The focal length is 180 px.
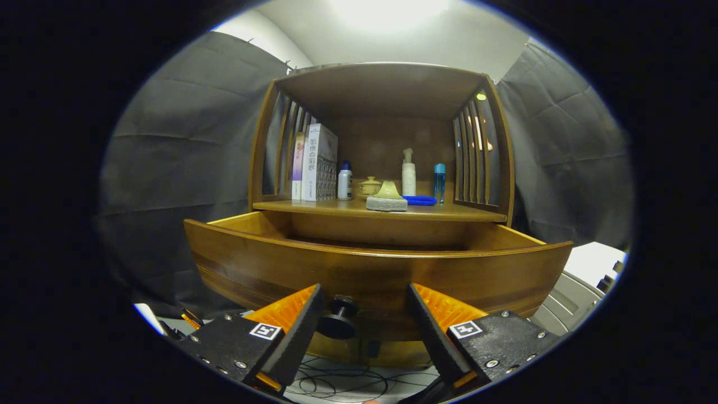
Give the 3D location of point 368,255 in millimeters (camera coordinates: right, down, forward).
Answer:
(4, 41, 141)

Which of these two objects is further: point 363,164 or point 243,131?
point 243,131

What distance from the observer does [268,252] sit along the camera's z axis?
0.510ft

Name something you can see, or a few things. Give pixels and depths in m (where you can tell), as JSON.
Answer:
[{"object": "knob", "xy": [338, 316]}, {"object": "drawer", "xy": [376, 269], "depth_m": 0.141}, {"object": "countertop", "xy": [449, 212]}]

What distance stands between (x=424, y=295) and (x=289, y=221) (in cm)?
42.4

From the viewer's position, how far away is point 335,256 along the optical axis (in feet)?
0.47

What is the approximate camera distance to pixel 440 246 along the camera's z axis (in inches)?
16.93

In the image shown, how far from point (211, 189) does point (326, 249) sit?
0.88m

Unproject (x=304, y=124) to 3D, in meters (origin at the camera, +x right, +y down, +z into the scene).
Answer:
(-0.202, -0.334, 0.549)

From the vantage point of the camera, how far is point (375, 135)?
632mm

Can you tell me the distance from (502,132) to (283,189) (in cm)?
55.6

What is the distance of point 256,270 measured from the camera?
163 millimetres

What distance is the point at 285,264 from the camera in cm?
15.4

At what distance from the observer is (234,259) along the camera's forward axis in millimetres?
168

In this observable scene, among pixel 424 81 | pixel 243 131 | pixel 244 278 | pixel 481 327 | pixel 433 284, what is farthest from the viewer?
pixel 243 131

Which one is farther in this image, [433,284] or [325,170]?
[325,170]

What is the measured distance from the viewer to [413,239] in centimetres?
44.2

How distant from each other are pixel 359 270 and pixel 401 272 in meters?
0.04
